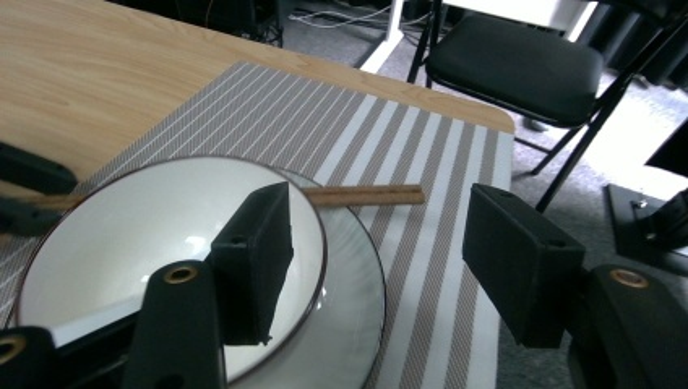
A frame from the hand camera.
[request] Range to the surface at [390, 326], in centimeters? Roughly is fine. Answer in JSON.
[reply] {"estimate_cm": 20}
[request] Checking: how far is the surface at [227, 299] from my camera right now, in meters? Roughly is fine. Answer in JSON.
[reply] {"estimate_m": 0.07}
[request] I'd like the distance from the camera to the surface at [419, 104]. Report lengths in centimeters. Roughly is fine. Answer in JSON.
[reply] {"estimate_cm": 36}
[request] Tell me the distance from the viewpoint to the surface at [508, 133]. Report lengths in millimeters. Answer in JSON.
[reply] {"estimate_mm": 341}
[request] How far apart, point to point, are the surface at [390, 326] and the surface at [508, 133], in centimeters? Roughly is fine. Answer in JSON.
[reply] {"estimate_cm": 23}
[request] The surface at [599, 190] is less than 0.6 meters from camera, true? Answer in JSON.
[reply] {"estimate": false}
